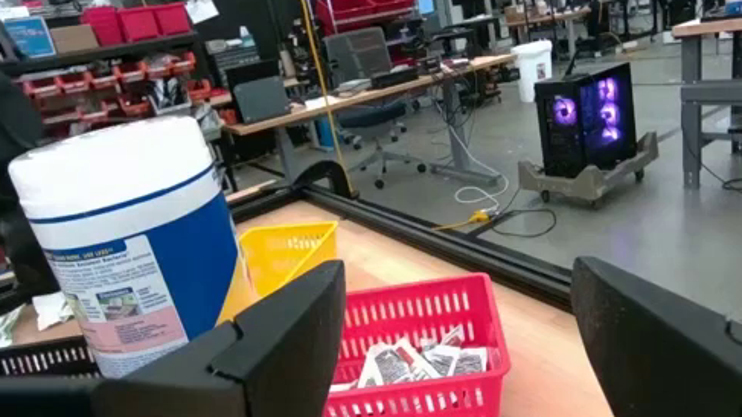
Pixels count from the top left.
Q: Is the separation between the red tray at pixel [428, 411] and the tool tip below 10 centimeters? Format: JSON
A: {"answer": false}
